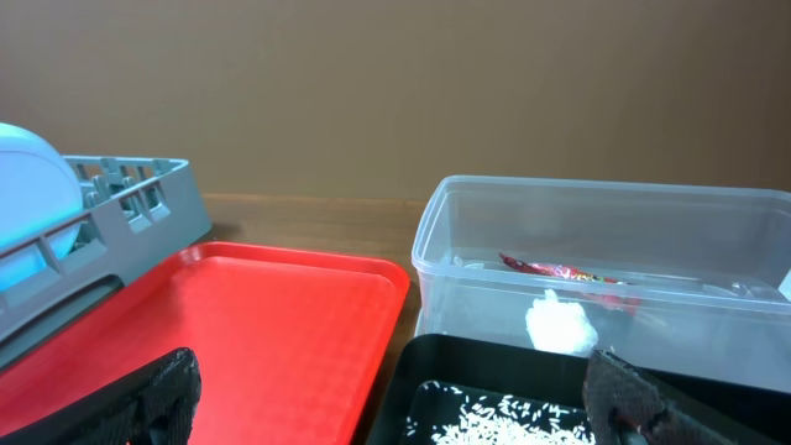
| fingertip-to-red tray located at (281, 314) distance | 33 centimeters |
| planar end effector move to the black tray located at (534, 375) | 10 centimeters to the right / 15 centimeters down |
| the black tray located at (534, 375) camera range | 29 centimeters |
